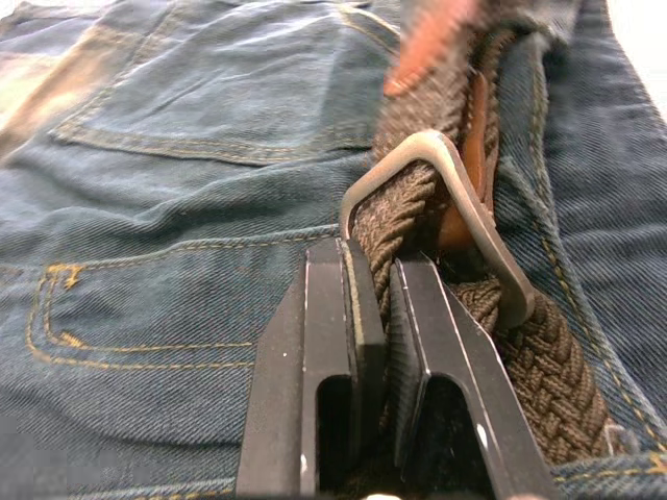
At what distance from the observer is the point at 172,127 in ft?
0.708

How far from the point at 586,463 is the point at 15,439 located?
16.0 centimetres

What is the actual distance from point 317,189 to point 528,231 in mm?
77

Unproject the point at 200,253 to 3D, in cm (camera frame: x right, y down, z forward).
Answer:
(-5.0, 0.1, 15.1)

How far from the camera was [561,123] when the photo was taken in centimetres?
15.2

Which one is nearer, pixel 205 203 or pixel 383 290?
pixel 383 290

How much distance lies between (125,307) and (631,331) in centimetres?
15.9

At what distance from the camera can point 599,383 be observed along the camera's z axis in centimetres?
9.7

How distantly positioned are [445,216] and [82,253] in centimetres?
15.2

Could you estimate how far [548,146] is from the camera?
14.5 cm

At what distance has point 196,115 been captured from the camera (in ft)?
0.717

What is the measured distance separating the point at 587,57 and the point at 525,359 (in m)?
0.159

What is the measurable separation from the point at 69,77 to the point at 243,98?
0.159 m

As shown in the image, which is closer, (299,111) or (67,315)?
(67,315)

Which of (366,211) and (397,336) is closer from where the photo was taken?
(397,336)

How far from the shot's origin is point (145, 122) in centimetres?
22.5

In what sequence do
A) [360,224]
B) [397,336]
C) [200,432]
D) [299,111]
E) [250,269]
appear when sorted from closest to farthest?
1. [397,336]
2. [360,224]
3. [200,432]
4. [250,269]
5. [299,111]

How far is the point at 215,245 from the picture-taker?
15.2 centimetres

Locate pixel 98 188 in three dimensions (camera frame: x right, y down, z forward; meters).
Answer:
(-0.115, -0.030, 0.194)

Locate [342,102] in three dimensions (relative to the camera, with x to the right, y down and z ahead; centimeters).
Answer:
(0.4, -7.2, 19.7)

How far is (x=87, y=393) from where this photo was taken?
12.9 centimetres

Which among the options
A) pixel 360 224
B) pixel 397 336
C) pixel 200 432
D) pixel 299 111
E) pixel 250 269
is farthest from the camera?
pixel 299 111

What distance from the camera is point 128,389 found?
0.127m
